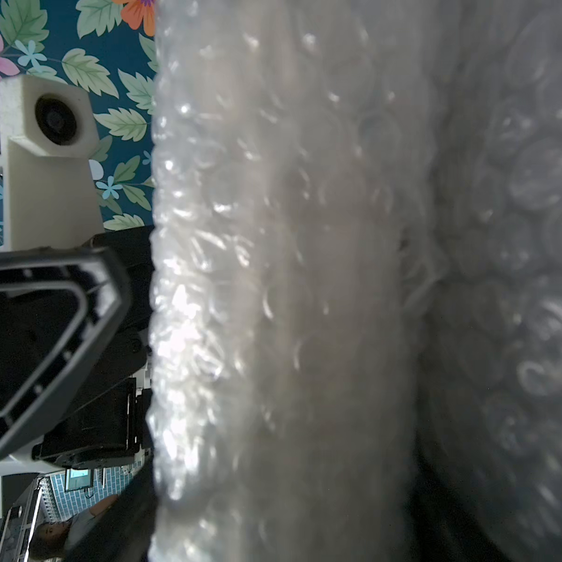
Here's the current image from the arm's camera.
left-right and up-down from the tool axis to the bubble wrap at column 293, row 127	right 0.3 cm, then up 8.5 cm
